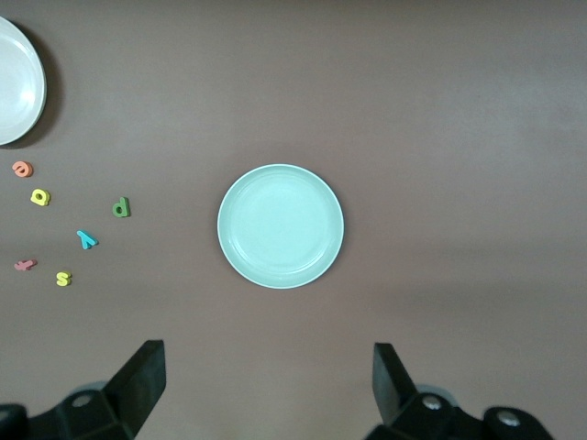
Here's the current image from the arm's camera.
Question: Checking: how far is the point at column 302, row 195 from the point at column 421, row 373? Answer in m.
Answer: 0.368 meters

Question: What's the z-distance of the point at column 414, row 43 from the camera? Answer in m.
Answer: 0.525 meters

Question: Any idea how far the point at column 261, row 412 is from the point at column 148, row 109? Answer in m.
Answer: 0.553 meters

